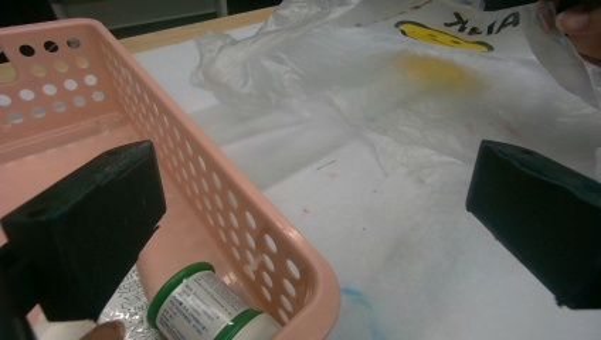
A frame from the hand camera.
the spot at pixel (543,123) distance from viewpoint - 0.34 m.
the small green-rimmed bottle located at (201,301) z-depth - 0.14 m.
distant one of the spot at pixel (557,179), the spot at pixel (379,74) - The spot at pixel (379,74).
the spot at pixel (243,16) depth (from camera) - 0.51 m.
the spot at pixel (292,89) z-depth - 0.34 m.
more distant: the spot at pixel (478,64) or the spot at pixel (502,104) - The spot at pixel (478,64).
